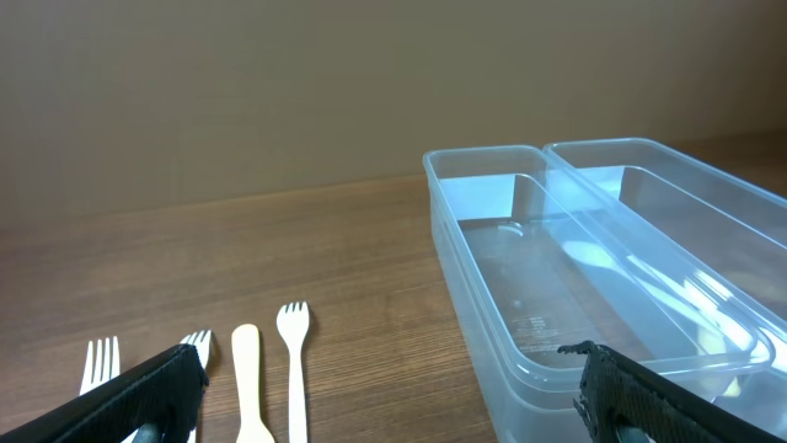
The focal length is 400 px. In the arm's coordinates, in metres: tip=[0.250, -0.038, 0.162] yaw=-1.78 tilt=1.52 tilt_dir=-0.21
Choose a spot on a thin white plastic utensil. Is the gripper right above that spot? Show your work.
Thin white plastic utensil: at (250, 395)
Where the gripper would land: below the picture
Error right in the picture ~ -0.111 m
Error up in the picture ~ 0.128 m
Picture right, in the arm's axes = (cos(yaw), sin(yaw)) = (cos(-1.78), sin(-1.78)) = (-0.208, -0.978)
Picture up, in the arm's axes = (-sin(yaw), cos(yaw)) = (0.978, -0.208)
Move = error right * picture right + error up * picture up = -0.111 * (-0.208, -0.978) + 0.128 * (0.978, -0.208) = (0.148, 0.082) m
Target = tip + move = (0.250, -0.038) + (0.148, 0.082) = (0.398, 0.044) m
Length of the move = sqrt(0.148**2 + 0.082**2) = 0.169 m
Lined up (within 0.02 m)? 0.169 >= 0.02, so no
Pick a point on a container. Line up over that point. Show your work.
Container: at (558, 281)
Where the gripper would land: below the picture
Error right in the picture ~ 0.157 m
Error up in the picture ~ 0.250 m
Picture right, in the arm's axes = (cos(yaw), sin(yaw)) = (cos(-1.78), sin(-1.78)) = (-0.208, -0.978)
Picture up, in the arm's axes = (-sin(yaw), cos(yaw)) = (0.978, -0.208)
Move = error right * picture right + error up * picture up = 0.157 * (-0.208, -0.978) + 0.250 * (0.978, -0.208) = (0.212, -0.206) m
Target = tip + move = (0.250, -0.038) + (0.212, -0.206) = (0.462, -0.244) m
Length of the move = sqrt(0.212**2 + (-0.206)**2) = 0.296 m
Lined up already (within 0.02 m)? 0.296 >= 0.02, so no
